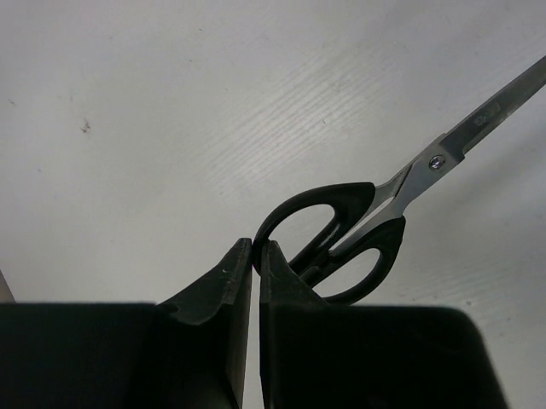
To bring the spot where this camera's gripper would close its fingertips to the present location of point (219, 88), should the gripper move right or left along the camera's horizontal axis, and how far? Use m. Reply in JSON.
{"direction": "left", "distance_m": 0.037}

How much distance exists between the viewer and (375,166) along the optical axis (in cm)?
23.8

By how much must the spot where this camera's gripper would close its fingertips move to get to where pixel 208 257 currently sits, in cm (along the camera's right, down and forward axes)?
(-5.2, 2.8, 16.5)

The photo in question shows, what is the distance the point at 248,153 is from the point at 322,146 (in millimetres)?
63

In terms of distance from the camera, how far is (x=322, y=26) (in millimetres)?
239

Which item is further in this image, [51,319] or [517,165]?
[517,165]

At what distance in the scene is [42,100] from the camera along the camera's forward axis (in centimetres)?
38.3

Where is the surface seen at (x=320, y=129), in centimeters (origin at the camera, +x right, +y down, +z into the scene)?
(3.8, -6.0, 25.1)

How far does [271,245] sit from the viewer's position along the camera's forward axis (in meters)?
0.135

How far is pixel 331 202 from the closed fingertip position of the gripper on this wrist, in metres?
0.039

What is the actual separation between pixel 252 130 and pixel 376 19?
120mm

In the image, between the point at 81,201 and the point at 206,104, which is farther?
the point at 81,201

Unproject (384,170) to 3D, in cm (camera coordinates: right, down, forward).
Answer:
(8.1, -2.8, 23.6)

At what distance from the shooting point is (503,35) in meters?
0.196

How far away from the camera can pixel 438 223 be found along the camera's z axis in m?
0.226

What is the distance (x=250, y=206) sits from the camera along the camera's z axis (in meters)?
0.287

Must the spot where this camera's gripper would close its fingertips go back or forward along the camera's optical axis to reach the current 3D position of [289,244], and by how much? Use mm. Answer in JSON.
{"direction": "forward", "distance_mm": 127}

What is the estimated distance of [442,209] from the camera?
0.734ft

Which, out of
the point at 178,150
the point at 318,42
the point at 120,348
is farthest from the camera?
the point at 178,150

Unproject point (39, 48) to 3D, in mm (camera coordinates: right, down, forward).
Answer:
(-259, -182, 371)

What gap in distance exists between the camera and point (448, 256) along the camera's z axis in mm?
226

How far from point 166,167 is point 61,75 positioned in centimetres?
17.4

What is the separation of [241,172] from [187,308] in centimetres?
21.7

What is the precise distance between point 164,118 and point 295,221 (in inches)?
6.23

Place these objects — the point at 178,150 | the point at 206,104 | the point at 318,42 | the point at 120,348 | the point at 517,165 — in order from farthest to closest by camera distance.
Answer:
the point at 178,150
the point at 206,104
the point at 318,42
the point at 517,165
the point at 120,348

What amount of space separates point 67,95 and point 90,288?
224mm
